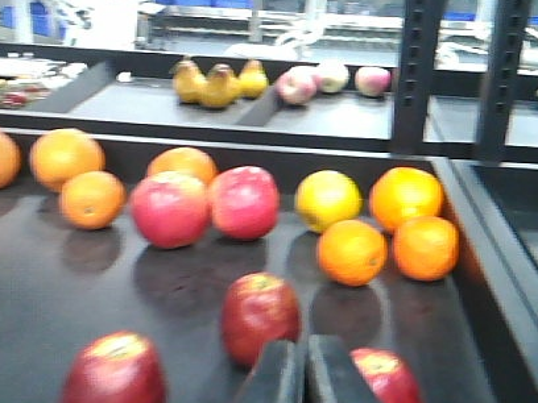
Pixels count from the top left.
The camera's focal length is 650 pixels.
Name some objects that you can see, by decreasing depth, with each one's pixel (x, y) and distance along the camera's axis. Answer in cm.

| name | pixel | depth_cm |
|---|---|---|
| pink apple | [371, 80] | 164.4 |
| pink apple | [298, 84] | 151.7 |
| orange fruit | [58, 156] | 90.5 |
| orange fruit | [193, 161] | 88.2 |
| orange fruit | [401, 194] | 83.3 |
| orange fruit | [90, 200] | 81.2 |
| red apple | [244, 200] | 78.2 |
| red apple | [170, 210] | 75.7 |
| orange fruit | [425, 249] | 72.0 |
| orange fruit | [351, 252] | 69.9 |
| red apple | [259, 308] | 54.4 |

